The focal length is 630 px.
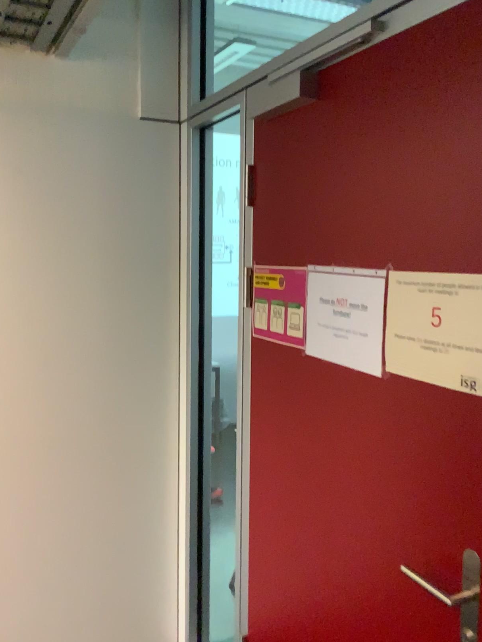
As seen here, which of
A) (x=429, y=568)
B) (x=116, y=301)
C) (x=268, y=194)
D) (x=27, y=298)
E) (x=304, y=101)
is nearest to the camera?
(x=429, y=568)

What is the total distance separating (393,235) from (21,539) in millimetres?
1718

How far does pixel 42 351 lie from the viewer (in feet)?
7.25

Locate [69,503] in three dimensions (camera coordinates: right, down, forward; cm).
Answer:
(-62, 66, 231)

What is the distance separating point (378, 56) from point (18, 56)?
4.41ft

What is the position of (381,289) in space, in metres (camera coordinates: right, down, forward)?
(0.30, -0.07, 1.33)

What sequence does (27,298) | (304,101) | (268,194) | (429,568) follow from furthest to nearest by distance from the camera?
1. (27,298)
2. (268,194)
3. (304,101)
4. (429,568)

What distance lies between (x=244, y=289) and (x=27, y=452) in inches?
38.8

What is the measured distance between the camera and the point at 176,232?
2.36 meters

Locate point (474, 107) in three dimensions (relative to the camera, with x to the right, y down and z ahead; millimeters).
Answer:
(403, -369, 1089)

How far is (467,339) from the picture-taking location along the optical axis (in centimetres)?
112

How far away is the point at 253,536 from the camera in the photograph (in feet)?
6.38

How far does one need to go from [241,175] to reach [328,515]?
1.00 m

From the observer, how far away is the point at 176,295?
7.85ft

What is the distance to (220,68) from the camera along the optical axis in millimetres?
2470

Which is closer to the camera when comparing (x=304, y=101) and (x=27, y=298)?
(x=304, y=101)

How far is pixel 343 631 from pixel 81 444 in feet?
3.86

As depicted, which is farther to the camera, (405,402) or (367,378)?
(367,378)

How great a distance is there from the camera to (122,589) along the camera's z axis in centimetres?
244

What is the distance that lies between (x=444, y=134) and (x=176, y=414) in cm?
158

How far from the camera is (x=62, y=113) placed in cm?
217

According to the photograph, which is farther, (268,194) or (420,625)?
(268,194)

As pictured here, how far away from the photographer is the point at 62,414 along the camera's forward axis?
7.44 ft
